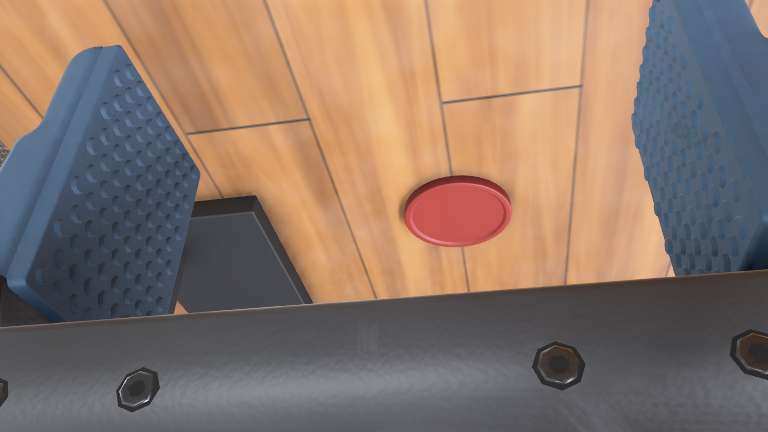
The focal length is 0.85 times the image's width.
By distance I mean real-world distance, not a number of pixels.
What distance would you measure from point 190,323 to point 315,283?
618 millimetres

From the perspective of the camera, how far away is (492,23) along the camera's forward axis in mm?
423

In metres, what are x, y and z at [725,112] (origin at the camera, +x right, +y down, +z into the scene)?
(0.045, -0.014, 0.086)

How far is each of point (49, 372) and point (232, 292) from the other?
0.606 meters

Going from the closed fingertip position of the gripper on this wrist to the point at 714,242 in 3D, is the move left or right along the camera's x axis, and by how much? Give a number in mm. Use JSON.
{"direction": "right", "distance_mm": 45}

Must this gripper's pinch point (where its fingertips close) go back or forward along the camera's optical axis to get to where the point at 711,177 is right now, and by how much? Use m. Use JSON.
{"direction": "back", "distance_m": 0.038}

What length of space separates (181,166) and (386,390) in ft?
0.300

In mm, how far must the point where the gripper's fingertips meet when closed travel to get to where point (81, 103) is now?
56

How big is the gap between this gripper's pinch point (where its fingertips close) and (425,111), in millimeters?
363

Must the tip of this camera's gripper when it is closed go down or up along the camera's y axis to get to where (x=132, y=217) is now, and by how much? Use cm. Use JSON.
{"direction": "down", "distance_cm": 2.6}

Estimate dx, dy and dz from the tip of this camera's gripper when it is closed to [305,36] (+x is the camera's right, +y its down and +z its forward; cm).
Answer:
(-5.3, -9.4, 30.5)

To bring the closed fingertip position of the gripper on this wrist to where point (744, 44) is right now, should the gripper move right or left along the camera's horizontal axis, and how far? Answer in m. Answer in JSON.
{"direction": "right", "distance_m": 0.049}

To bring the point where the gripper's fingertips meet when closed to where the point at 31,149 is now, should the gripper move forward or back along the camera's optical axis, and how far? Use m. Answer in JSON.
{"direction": "back", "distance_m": 0.023}

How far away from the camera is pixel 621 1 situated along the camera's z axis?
409 mm

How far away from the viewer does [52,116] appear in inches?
4.36

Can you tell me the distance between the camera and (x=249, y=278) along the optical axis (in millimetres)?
641

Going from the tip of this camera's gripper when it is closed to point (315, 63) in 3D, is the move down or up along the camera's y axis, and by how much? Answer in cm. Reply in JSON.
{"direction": "up", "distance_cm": 8.0}

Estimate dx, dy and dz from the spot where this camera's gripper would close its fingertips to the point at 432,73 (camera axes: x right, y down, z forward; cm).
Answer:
(3.3, -7.4, 32.8)

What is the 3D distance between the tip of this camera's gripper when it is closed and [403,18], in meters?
0.310

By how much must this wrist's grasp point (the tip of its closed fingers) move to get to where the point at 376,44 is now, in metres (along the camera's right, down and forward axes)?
(-0.006, -0.089, 0.309)
